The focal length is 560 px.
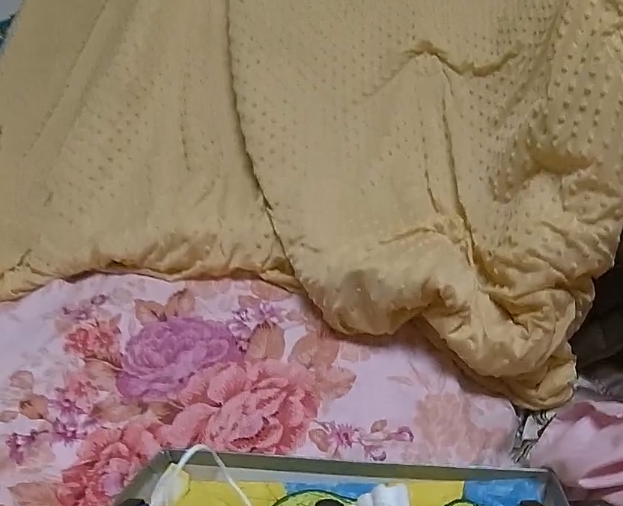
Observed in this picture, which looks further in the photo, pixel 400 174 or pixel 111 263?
pixel 400 174

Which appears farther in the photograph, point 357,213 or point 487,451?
point 357,213

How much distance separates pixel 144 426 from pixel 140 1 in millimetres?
732

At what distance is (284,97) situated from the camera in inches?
32.60

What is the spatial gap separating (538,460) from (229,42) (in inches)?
30.33

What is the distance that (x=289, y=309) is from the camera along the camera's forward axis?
630 millimetres

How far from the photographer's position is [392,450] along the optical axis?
49.7 centimetres

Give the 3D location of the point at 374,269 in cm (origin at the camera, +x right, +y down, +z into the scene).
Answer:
(6.3, 1.6, 55.9)

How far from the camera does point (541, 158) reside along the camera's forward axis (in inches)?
24.52

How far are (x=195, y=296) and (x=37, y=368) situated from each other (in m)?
0.202

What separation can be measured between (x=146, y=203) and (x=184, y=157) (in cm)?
10.0

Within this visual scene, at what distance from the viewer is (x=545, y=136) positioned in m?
0.612

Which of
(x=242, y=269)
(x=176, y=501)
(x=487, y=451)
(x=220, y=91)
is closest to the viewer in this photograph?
(x=176, y=501)

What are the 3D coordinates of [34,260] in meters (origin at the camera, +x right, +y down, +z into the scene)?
(-0.374, -0.004, 0.688)

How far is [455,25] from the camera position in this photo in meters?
0.858

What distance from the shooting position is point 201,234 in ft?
2.225

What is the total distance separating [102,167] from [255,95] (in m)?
0.249

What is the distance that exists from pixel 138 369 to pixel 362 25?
66.4 cm

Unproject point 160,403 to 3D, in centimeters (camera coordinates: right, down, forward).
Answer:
(-15.3, 14.6, 52.8)

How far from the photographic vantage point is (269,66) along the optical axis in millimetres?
849

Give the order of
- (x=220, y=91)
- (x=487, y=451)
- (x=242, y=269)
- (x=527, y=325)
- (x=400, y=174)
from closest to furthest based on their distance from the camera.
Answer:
(x=487, y=451) < (x=527, y=325) < (x=242, y=269) < (x=400, y=174) < (x=220, y=91)

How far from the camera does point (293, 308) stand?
24.80 inches

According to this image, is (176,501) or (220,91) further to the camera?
(220,91)
